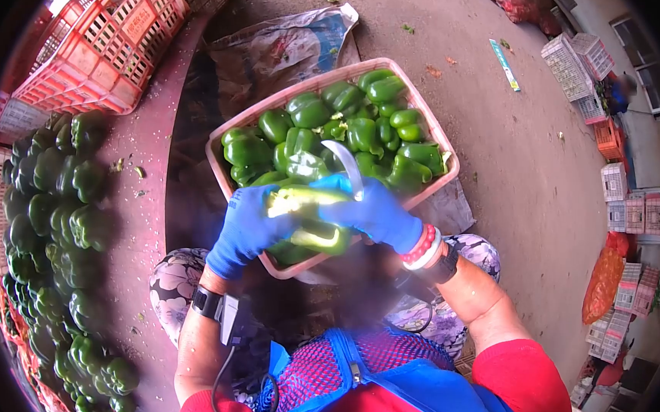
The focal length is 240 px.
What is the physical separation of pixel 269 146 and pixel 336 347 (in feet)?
1.328

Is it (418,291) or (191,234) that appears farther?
(191,234)

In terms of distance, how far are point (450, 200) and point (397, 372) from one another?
76.1cm

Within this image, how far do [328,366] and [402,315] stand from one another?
0.212 metres

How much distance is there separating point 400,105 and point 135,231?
684 mm

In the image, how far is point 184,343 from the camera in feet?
0.747

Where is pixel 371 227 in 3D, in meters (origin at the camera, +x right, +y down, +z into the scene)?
(0.051, 0.026, 0.286)

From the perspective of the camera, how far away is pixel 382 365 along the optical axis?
0.204 meters

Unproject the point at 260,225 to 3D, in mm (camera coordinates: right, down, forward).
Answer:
(-81, 22, 267)

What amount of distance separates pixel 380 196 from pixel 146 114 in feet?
1.644

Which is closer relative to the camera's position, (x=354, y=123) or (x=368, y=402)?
(x=368, y=402)

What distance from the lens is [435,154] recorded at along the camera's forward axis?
1.667 feet

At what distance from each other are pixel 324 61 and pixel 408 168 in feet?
1.965

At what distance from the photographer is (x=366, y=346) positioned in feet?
0.811

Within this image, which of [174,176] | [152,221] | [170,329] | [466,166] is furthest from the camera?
[466,166]

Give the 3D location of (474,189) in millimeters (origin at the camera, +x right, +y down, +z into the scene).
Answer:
(595, -75, 842)

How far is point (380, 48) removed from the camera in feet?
2.710

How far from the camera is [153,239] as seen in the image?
1.164 ft

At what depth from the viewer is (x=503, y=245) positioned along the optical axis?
84.9 centimetres

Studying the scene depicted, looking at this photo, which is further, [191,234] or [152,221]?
[191,234]

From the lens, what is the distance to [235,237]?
0.269 metres

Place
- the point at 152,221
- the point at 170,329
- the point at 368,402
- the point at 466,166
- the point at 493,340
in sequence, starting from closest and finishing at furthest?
the point at 368,402 < the point at 493,340 < the point at 170,329 < the point at 152,221 < the point at 466,166

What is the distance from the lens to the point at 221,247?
273mm
